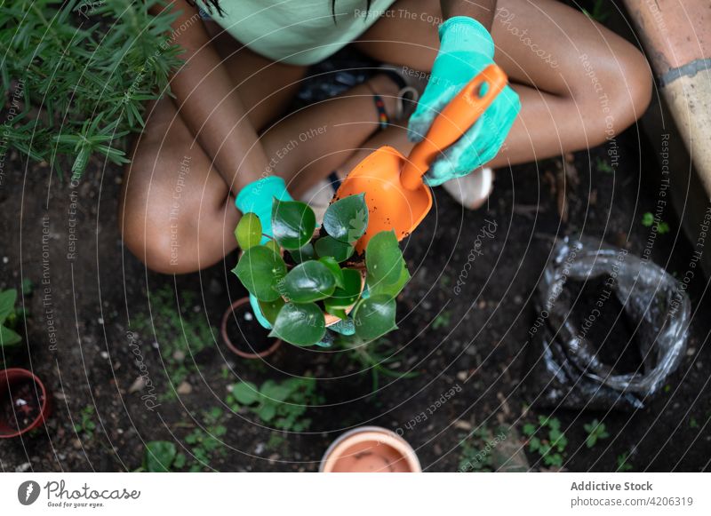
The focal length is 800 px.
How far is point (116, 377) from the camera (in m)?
1.149
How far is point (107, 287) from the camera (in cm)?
117.5
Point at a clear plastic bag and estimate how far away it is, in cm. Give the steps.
Position in the image: (572, 345)
Edges: (565, 406), (640, 260)
Size in pixels = √((640 − 565)² + (406 − 260)²) = 164 px
True size ≈ 24.2 cm
Depth = focal length × true size / size in pixels = 800 × 24.2 / 164 = 118.0 cm
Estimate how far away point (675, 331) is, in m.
1.154
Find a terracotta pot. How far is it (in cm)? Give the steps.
Position in the image: (370, 453)
Edges: (323, 454), (416, 455)
Size in pixels = √((416 − 323)² + (455 − 454)²) = 93 px
True size ≈ 12.6 cm
Depth = focal length × true size / size in pixels = 800 × 12.6 / 93 = 108.4 cm
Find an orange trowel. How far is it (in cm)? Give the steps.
Position in the image: (407, 173)
Edges: (355, 248), (499, 68)
Size in pixels = √((499 − 355)² + (248 − 68)²) = 231 px
True size ≈ 26.9 cm
Depth = focal length × true size / size in pixels = 800 × 26.9 / 231 = 93.2 cm
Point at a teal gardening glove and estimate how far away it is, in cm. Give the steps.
Position in the image: (447, 83)
Edges: (459, 176), (465, 16)
Size in pixels = √((465 − 459)² + (176 − 16)²) = 160 px
True size ≈ 18.2 cm
Depth = focal length × true size / size in pixels = 800 × 18.2 / 160 = 91.0 cm
